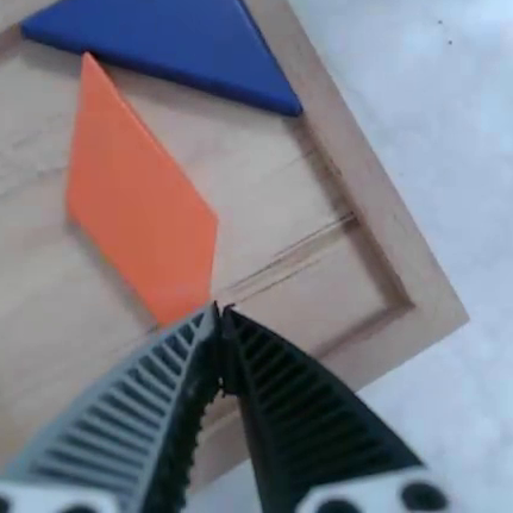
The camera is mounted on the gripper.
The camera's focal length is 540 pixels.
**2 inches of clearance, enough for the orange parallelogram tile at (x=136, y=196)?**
yes

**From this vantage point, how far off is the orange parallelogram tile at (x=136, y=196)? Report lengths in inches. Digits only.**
4.9

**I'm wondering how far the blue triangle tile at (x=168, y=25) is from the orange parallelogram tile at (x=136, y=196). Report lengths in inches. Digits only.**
1.6

